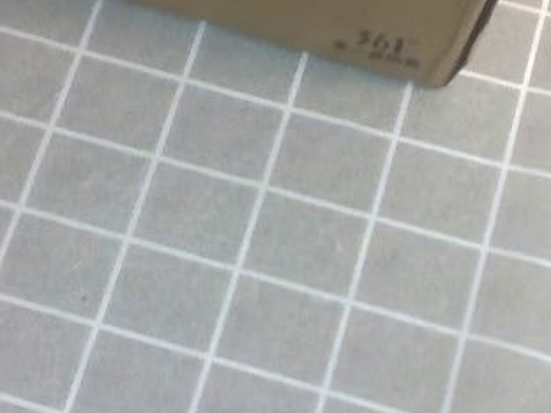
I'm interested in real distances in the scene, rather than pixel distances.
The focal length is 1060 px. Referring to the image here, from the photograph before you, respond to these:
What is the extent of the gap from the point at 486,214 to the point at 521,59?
0.253 ft

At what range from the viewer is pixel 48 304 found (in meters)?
0.432

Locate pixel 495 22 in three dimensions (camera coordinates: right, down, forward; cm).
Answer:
(9.9, -8.3, 49.3)

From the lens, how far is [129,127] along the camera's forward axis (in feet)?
1.523

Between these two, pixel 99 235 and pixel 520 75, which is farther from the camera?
pixel 520 75

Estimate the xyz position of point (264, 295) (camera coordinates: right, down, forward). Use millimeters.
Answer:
(-5, 37, 439)

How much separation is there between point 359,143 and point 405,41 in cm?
4.8

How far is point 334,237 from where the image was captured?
45.0 centimetres

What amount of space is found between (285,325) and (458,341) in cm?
7.1

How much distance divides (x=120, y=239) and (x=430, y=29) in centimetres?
15.3

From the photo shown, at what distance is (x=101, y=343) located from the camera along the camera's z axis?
42.7cm

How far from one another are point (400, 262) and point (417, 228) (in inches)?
0.67

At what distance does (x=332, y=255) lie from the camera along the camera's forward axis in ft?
1.466

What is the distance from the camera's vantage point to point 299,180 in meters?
0.459

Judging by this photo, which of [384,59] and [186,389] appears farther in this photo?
[384,59]

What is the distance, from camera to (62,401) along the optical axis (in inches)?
16.45

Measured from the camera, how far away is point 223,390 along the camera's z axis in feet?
1.387

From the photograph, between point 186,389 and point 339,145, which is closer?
point 186,389

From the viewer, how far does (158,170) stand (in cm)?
45.8

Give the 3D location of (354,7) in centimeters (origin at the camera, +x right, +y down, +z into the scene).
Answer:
(3.1, -8.0, 43.5)

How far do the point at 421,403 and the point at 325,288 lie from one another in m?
0.061
